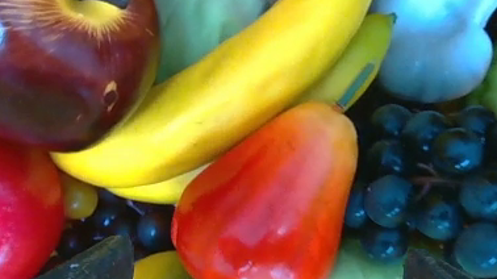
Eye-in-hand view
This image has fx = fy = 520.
State the lateral offset of the red apple near (30, 15) with respect to the gripper tips. Answer in a sentence. Answer: I'd say 6.4 centimetres to the left.
Along the gripper's pointing direction, how far is the fingertip plane from the red apple near (30, 15)? Tell me briefly. Answer: 4.0 centimetres.
